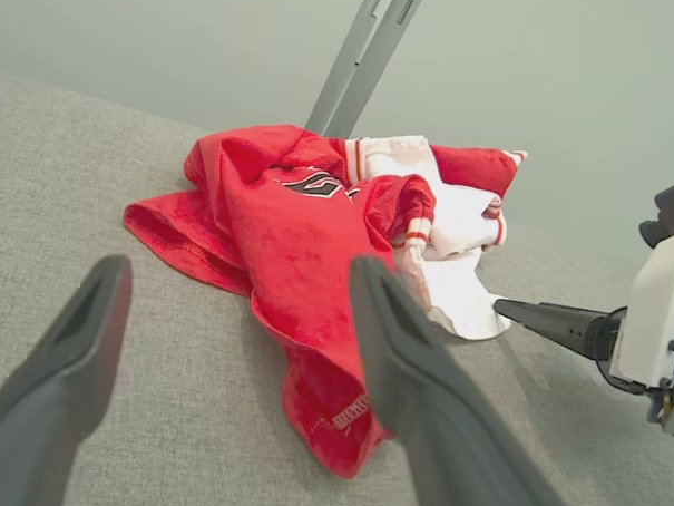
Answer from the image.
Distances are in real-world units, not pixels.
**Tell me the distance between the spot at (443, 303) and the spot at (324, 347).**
5.3 inches

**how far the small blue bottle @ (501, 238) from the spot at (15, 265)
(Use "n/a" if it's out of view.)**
n/a

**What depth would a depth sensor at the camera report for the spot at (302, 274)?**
11.0 inches

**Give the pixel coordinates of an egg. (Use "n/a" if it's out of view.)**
n/a

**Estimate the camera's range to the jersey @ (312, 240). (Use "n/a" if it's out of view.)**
11.6 inches

